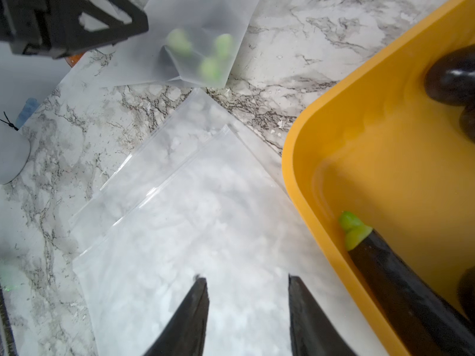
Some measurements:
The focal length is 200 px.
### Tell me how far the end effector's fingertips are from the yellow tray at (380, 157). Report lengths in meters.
The gap is 0.169 m.

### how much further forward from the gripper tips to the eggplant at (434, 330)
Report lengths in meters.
0.007 m from the fingertips.

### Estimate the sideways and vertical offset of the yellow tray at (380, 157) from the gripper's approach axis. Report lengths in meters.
It's 0.126 m right and 0.020 m up in the gripper's frame.

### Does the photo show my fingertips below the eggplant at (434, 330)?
No.

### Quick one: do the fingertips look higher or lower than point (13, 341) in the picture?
In the picture, the fingertips appear higher than point (13, 341).

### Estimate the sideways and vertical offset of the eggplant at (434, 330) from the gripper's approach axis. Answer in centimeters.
In the gripper's own frame, pointing the fingers straight at the eggplant at (434, 330) calls for a shift of 11.5 cm right and 4.4 cm down.

